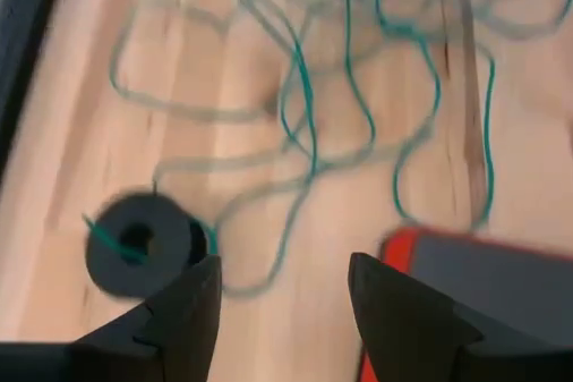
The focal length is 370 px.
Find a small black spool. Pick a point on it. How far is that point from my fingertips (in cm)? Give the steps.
Where the fingertips would meet: pixel (290, 271), depth: about 11.0 cm
Small black spool: pixel (144, 220), depth: about 22.0 cm
Ahead = object depth - fingertip depth = 22.0 - 11.0 = 11.0 cm
Right of the fingertips: about -7.8 cm
Down from the fingertips: about -1.1 cm
Distance = sqrt(ahead^2 + right^2 + down^2) = sqrt(11.0^2 + (-7.8)^2 + (-1.1)^2) = 13.5 cm
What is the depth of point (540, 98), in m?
0.23
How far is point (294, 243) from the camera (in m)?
0.23
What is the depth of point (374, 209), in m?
0.23
